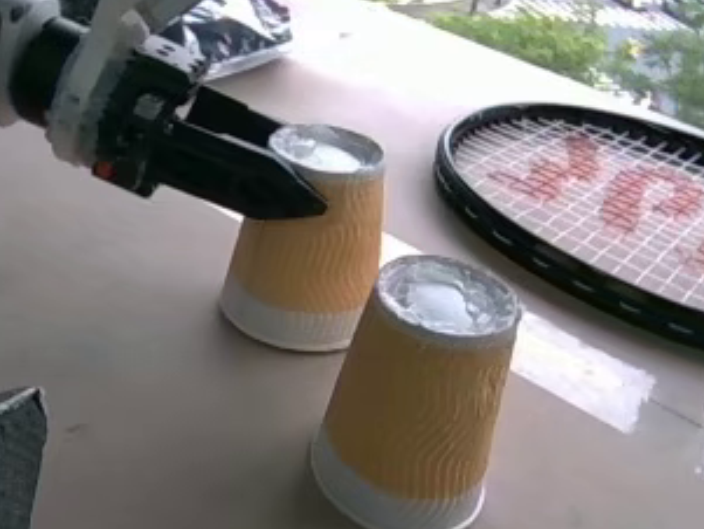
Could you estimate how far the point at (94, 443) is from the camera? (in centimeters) Maybe 33.9 cm.
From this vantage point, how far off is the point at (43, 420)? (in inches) That's 3.9 in.
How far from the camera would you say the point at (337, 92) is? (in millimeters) It's 682 mm away.
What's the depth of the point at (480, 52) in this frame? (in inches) Looks like 32.1 in.
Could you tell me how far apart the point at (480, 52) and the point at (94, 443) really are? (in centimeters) I get 57.7 cm.
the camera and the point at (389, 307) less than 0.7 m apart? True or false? true
